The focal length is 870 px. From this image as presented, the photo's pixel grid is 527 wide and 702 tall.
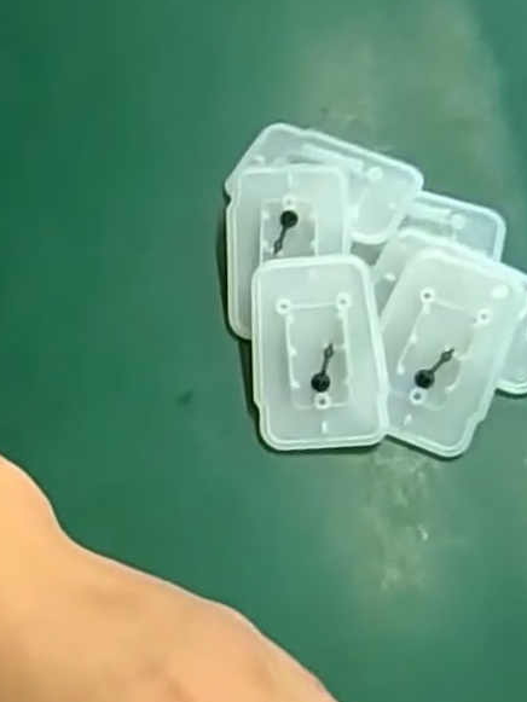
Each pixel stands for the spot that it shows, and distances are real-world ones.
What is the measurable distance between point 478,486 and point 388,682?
2.85 inches

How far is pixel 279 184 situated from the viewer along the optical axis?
1.113 feet

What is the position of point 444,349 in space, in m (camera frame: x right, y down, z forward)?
(0.061, 0.001, 0.314)

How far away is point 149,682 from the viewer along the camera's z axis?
0.20 m

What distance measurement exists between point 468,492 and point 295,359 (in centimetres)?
7.3

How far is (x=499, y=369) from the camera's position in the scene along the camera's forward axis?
31.4 cm

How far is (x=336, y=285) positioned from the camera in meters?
0.32

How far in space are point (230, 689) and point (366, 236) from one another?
18.7cm

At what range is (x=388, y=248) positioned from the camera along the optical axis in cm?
33.6

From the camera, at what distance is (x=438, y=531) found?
0.30m

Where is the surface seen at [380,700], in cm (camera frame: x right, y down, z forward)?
(3.6, 11.2, 27.6)

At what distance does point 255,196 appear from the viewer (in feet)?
1.11

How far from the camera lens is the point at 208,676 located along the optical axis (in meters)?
0.20

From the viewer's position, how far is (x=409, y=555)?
0.961ft

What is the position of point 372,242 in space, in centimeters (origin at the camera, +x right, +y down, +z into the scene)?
(3.8, -3.9, 33.5)
